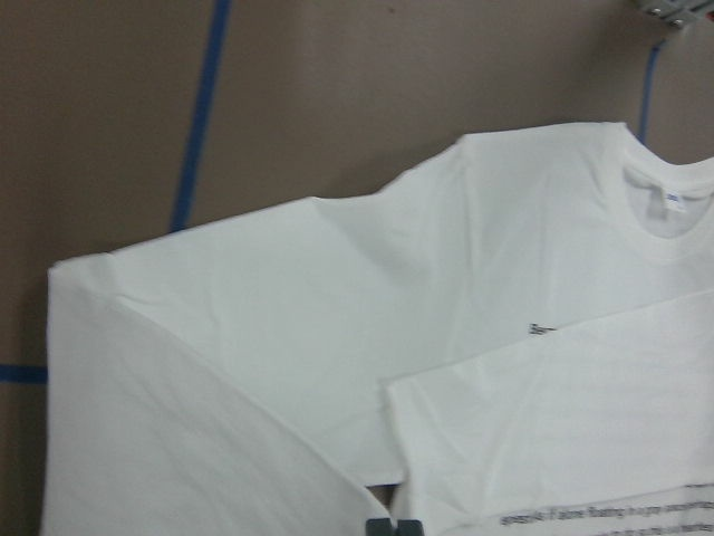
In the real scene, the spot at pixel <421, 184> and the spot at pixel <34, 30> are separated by 23.8cm, point to point.
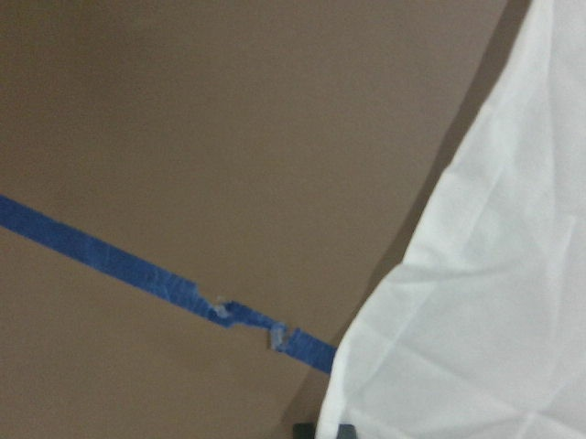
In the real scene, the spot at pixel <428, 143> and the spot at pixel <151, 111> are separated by 9.5cm, point to point.
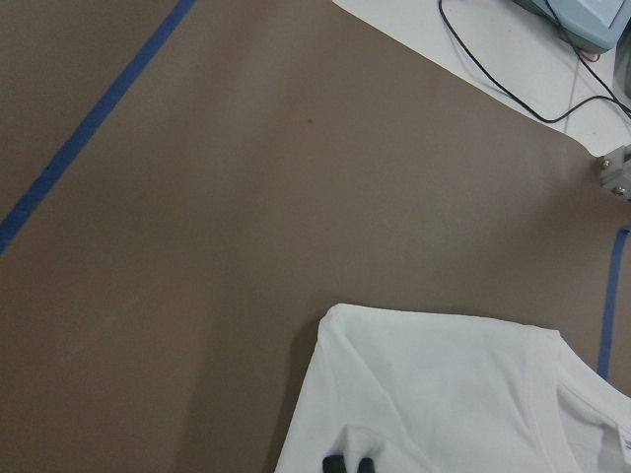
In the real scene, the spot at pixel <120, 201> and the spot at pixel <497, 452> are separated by 28.6cm, point to point.
